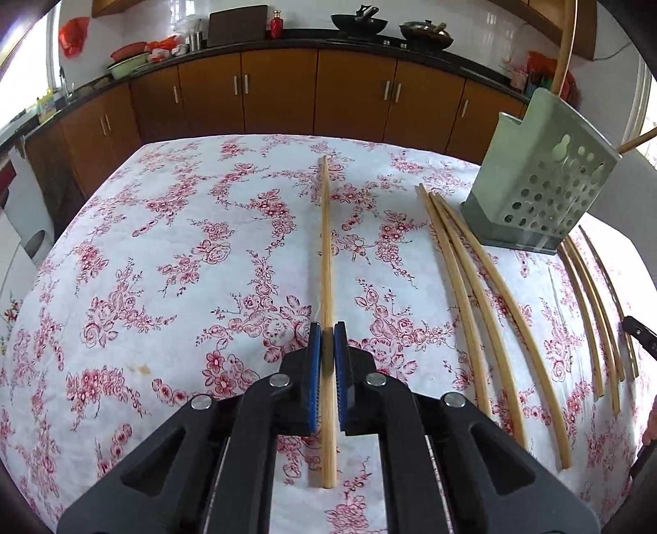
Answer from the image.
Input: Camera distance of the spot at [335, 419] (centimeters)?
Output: 10.5 centimeters
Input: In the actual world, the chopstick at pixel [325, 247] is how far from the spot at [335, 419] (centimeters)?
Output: 10.8 centimeters
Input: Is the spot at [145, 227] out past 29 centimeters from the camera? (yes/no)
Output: no
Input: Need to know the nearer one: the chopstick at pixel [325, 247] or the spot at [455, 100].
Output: the chopstick at pixel [325, 247]
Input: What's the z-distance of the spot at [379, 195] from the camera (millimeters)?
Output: 217 millimeters
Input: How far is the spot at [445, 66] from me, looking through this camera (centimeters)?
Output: 86.4 centimeters
